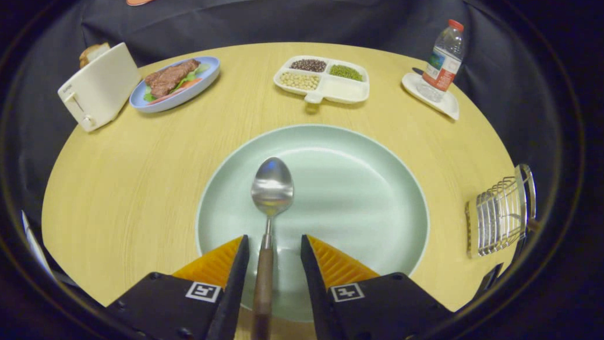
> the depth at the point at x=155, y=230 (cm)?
13.9cm
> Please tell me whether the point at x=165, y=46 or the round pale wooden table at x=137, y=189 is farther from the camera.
The point at x=165, y=46
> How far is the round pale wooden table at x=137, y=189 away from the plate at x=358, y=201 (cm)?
25.1cm
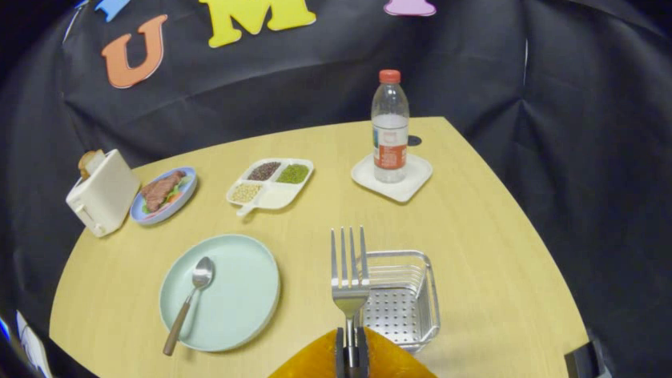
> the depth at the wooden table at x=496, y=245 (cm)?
31.8cm
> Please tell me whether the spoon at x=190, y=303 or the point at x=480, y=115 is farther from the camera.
The point at x=480, y=115
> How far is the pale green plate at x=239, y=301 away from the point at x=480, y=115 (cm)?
94.0cm
